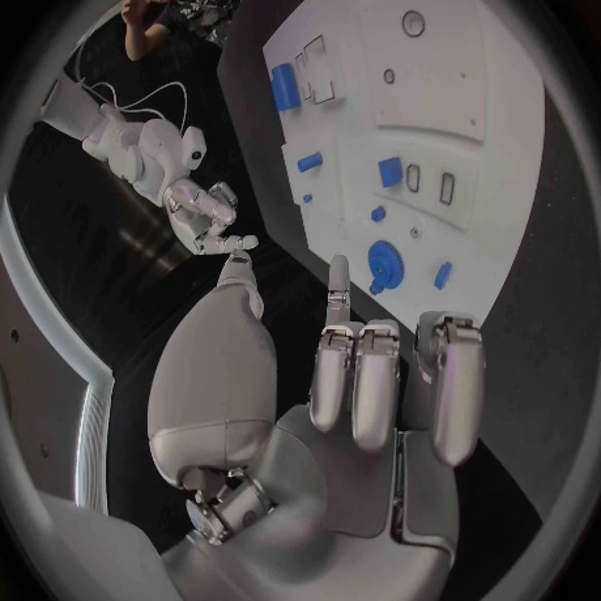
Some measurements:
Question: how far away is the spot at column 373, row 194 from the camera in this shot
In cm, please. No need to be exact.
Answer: 21 centimetres.

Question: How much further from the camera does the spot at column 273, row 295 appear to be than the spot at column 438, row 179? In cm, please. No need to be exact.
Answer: 78 centimetres.

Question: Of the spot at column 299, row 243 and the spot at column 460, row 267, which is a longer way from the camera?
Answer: The spot at column 299, row 243.

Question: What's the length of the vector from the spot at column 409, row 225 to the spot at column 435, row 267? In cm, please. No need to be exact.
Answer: 5 centimetres.

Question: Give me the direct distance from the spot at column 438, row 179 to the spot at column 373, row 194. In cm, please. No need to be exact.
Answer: 10 centimetres.

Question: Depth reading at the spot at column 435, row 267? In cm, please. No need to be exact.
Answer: 18 centimetres.

